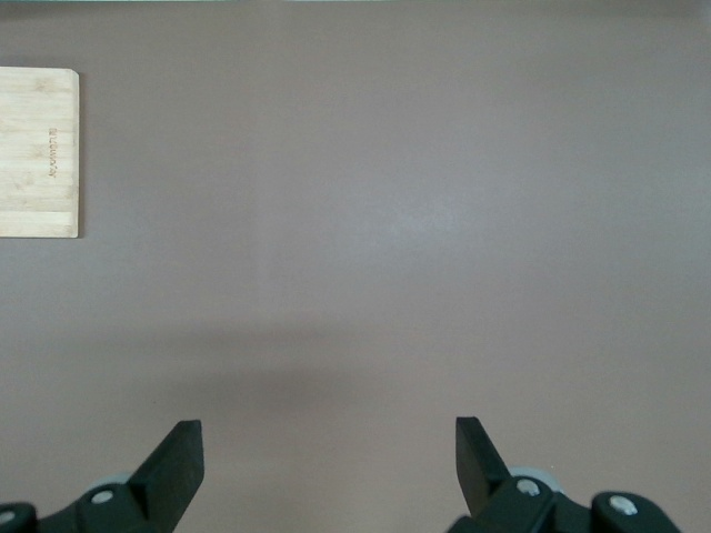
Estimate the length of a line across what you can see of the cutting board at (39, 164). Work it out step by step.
True size ≈ 23.9 cm
Endpoints: (39, 68), (39, 237)
Size in the image = 237 - 68 = 169 px
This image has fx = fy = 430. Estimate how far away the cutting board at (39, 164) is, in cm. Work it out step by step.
Distance from the camera = focal length * true size / size in the image = 430 * 23.9 / 169 = 60.8 cm
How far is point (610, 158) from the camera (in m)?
0.637
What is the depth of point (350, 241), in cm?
63.2
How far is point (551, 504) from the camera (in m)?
0.100
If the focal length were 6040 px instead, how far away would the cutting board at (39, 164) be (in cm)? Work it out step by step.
Distance from the camera = focal length * true size / size in the image = 6040 * 23.9 / 169 = 854.2 cm
